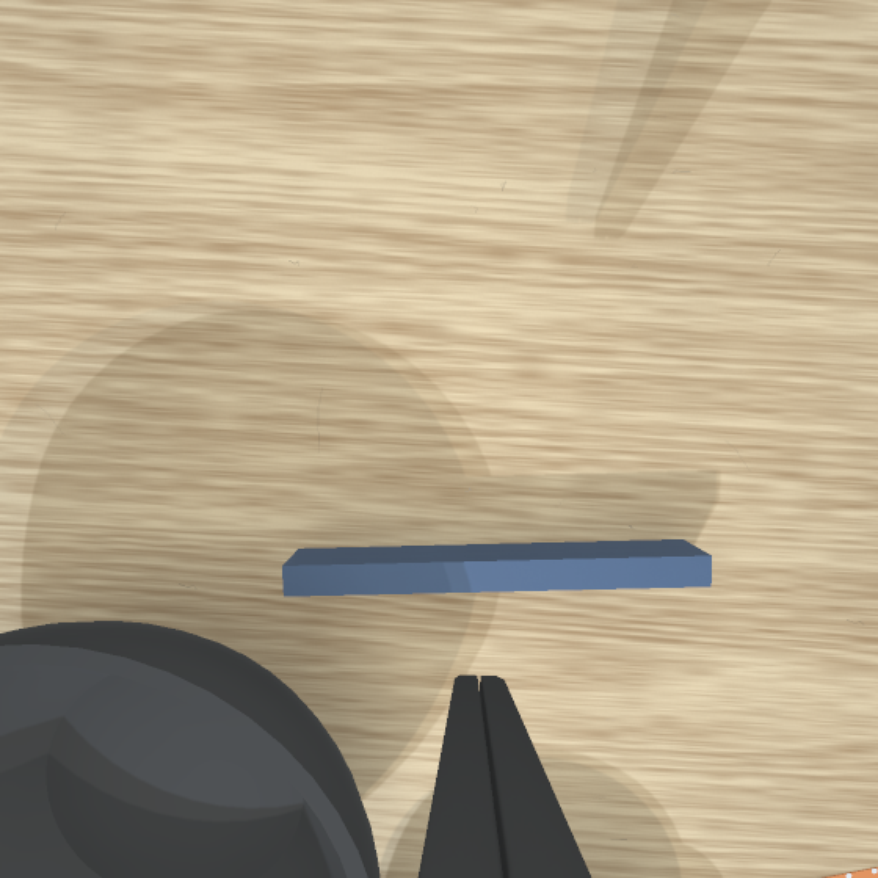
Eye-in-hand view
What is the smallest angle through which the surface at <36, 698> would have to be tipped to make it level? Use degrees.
44
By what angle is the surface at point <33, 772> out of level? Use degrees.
41
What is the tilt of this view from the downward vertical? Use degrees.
5
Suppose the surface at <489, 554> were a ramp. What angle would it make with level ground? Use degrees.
89
